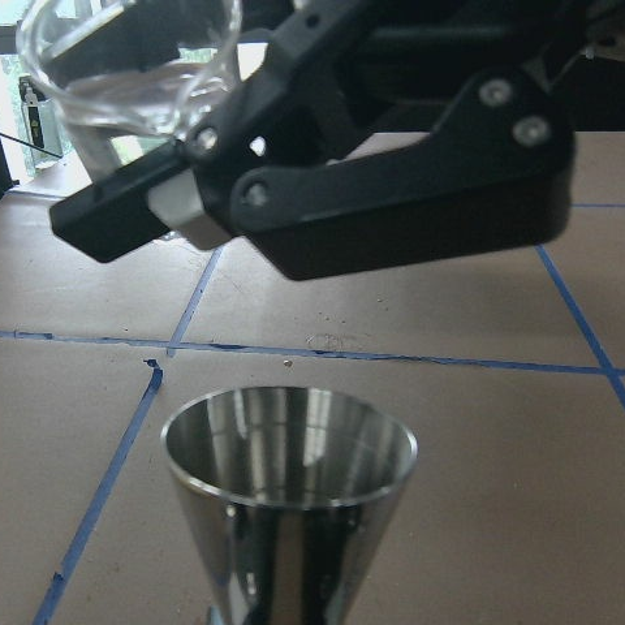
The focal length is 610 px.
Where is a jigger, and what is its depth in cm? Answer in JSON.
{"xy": [293, 520], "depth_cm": 16.0}
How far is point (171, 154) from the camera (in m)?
0.15
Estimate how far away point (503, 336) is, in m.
0.59
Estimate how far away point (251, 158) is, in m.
0.14
